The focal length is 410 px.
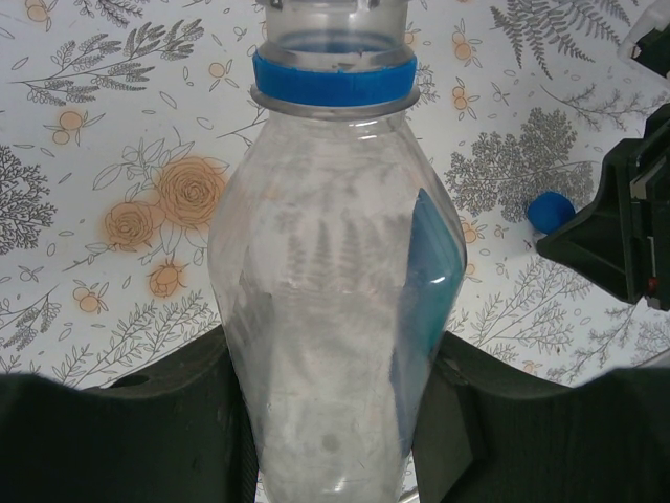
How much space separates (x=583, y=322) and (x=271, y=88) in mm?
348

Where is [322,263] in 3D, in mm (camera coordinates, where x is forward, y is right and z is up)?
(78, -2, -2)

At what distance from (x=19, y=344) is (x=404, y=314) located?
25.2 cm

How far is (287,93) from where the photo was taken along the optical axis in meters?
0.074

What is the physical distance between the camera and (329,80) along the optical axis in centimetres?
7.1

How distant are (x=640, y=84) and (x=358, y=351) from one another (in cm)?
38.7

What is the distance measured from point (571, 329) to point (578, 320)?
0.40 inches

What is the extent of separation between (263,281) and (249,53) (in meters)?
0.225

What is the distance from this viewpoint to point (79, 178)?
0.239 metres

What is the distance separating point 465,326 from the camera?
0.306 metres

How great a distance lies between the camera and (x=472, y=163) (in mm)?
300

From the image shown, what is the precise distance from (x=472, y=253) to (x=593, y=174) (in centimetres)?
12.6

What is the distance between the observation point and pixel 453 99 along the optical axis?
0.964ft

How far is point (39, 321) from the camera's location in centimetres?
23.7

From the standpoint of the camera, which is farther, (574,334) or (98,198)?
(574,334)

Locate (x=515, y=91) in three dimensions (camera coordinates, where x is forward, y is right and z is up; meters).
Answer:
(0.306, 0.139, 0.121)

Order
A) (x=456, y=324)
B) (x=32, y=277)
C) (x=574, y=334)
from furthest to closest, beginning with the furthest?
(x=574, y=334) → (x=456, y=324) → (x=32, y=277)

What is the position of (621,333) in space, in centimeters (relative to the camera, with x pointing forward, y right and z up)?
(34.3, 24.5, -6.9)

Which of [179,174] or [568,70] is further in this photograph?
[568,70]

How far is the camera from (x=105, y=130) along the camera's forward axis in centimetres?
24.1

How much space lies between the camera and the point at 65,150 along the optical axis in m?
0.236

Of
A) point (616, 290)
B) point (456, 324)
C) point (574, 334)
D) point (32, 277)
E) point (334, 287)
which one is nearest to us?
point (334, 287)

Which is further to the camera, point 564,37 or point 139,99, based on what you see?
point 564,37
